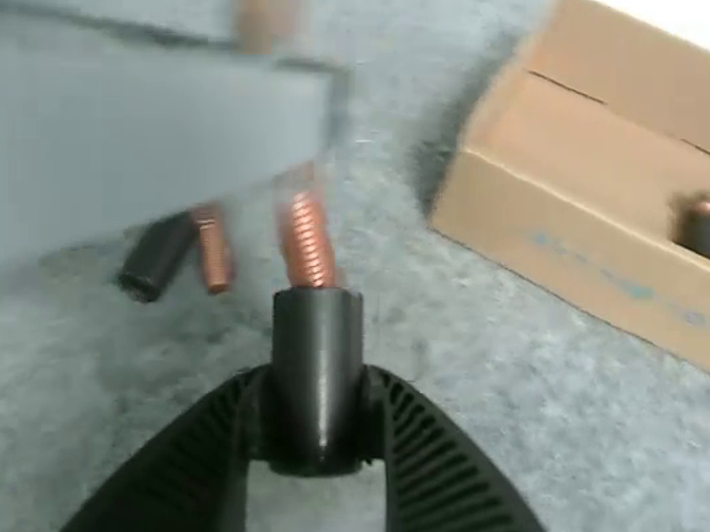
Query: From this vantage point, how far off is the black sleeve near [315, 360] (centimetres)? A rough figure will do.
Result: 11cm
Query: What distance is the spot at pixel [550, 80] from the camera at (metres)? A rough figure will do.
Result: 0.35m
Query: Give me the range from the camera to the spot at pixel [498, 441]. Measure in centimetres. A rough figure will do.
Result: 22cm
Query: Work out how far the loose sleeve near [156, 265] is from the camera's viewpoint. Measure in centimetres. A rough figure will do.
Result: 22cm
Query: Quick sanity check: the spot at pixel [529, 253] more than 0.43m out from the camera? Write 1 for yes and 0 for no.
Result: 0
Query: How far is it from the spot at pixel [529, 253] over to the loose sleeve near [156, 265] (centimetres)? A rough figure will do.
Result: 15cm
